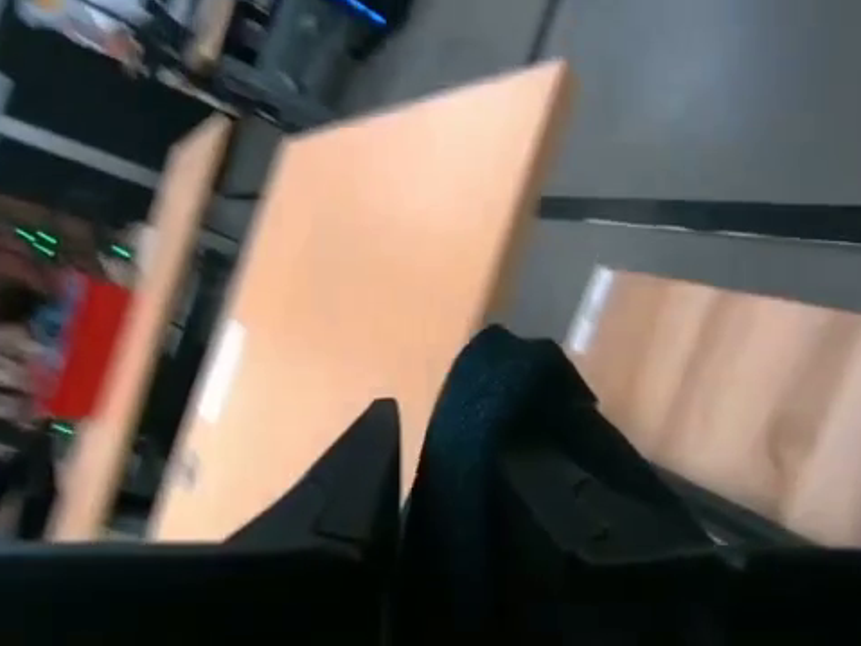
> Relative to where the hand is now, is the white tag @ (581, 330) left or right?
right
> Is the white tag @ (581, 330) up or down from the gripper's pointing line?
down
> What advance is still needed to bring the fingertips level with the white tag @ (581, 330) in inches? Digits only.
13.0
